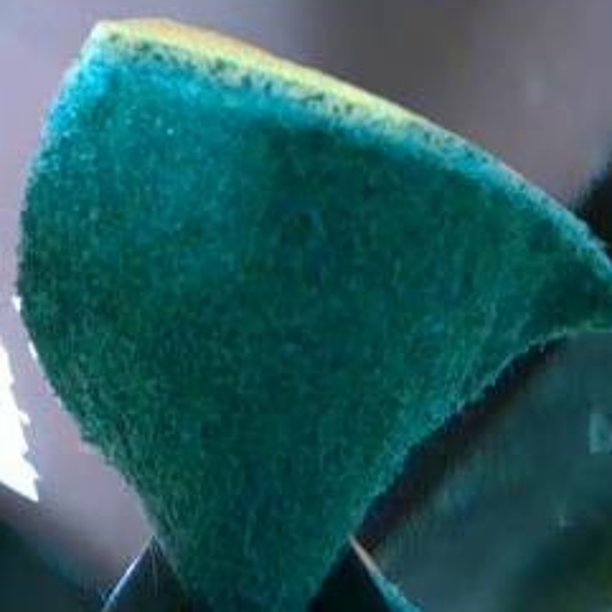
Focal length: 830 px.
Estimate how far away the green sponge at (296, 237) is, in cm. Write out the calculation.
True size ≈ 4.0 cm
Edge pixels: (81, 428), (427, 122)
Size in pixels = √((427 − 81)² + (428 − 122)²) = 462 px
Distance = focal length × true size / size in pixels = 830 × 4.0 / 462 = 7.2 cm
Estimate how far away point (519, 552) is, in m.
0.27
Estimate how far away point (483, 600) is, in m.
0.27
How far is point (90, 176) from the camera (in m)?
0.07
